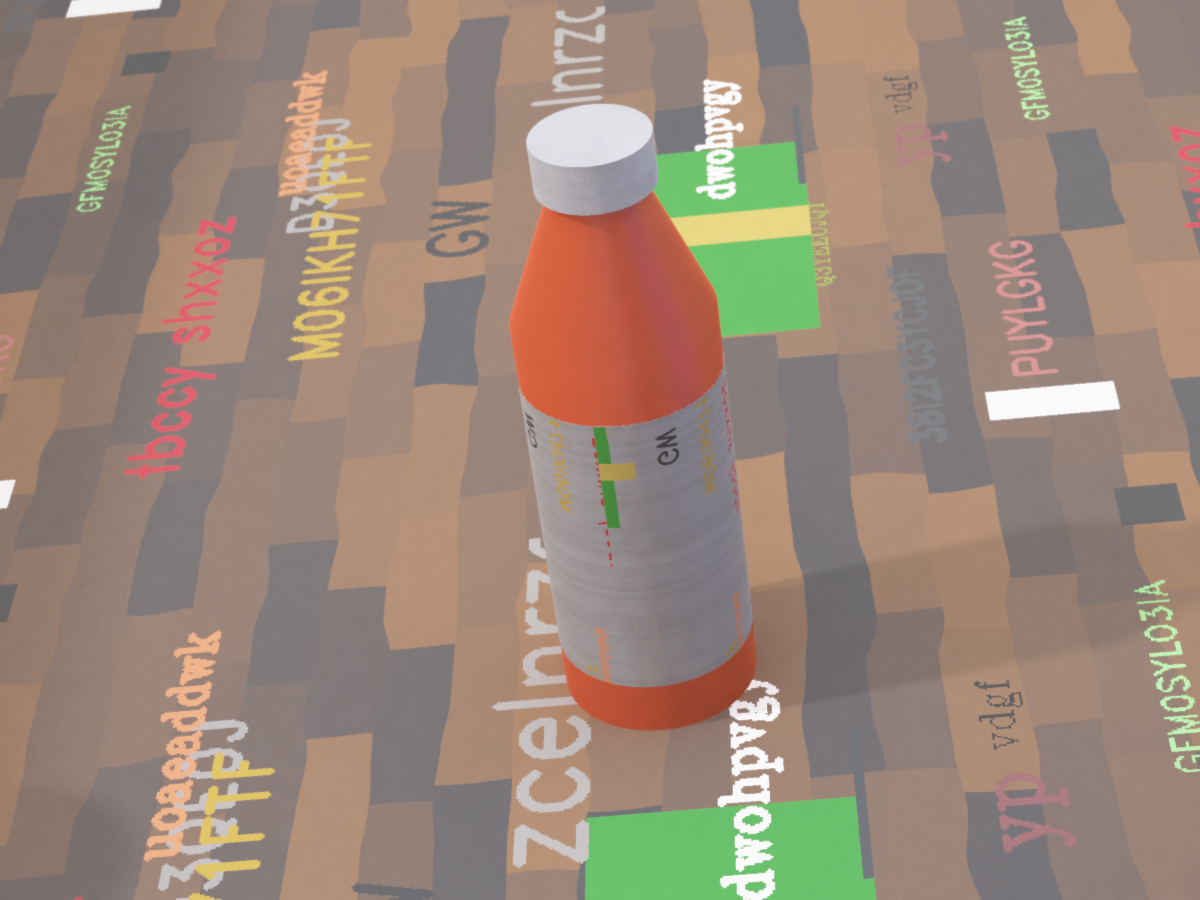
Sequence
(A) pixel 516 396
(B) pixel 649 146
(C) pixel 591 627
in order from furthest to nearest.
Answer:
(A) pixel 516 396 > (C) pixel 591 627 > (B) pixel 649 146

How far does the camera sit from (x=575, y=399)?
26.83 inches

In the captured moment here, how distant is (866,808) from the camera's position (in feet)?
2.32

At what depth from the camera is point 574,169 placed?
0.66m

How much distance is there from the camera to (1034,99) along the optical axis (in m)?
0.99

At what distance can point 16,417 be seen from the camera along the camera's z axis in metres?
0.90

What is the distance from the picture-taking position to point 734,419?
85.1cm

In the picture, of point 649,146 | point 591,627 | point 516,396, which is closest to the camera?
point 649,146

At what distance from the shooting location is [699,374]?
2.250 ft

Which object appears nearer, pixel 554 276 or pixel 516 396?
pixel 554 276

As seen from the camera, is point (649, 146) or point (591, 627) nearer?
point (649, 146)

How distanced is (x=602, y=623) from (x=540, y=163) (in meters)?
0.13

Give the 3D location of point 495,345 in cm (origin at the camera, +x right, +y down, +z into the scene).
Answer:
(-3.3, -3.3, 90.0)

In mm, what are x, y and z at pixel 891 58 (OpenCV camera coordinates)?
(106, -142, 1025)

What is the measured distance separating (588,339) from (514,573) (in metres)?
0.14

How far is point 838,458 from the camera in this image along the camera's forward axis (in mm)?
828

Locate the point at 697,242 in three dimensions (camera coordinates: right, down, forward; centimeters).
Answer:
(3.2, -6.9, 93.6)

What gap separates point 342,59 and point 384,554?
1.038 feet

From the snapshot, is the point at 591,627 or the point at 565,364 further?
the point at 591,627

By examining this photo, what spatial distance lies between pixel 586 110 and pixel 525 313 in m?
0.05

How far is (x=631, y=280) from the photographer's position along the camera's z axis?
0.67 metres

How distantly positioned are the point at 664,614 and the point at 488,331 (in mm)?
212

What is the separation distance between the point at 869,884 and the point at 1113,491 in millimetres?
169
